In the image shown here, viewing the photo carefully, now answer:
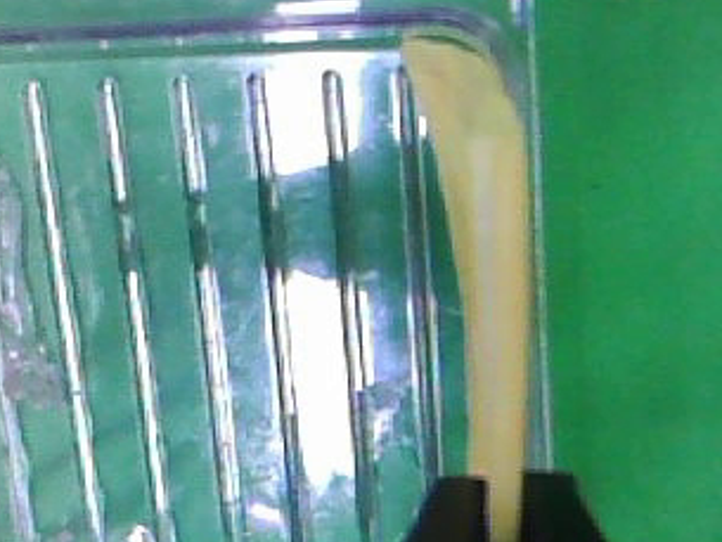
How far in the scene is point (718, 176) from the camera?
170 millimetres

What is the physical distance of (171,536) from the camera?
19.5 centimetres

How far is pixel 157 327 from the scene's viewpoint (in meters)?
0.186

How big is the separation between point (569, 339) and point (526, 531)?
0.262 feet

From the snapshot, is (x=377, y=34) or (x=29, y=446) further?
(x=29, y=446)

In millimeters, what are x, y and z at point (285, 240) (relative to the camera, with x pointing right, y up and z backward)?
(-11, 5, -180)

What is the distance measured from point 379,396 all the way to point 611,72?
0.203 ft

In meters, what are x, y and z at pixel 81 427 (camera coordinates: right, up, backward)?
(-0.044, -0.025, -0.192)

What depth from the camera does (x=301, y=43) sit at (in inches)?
6.75

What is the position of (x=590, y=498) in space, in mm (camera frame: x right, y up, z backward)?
(37, -37, -186)

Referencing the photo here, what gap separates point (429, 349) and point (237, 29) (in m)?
0.056

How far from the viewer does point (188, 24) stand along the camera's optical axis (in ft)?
0.566

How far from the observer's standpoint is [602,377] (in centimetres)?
18.0

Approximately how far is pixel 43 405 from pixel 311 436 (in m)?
0.042

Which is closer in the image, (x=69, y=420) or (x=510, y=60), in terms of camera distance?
(x=510, y=60)

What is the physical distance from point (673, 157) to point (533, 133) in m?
0.021

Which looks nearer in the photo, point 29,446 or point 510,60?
point 510,60

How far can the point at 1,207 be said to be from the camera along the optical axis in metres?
0.183

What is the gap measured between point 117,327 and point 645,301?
3.22 inches

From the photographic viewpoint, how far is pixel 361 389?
0.185 m

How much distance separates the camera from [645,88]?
16.8 centimetres
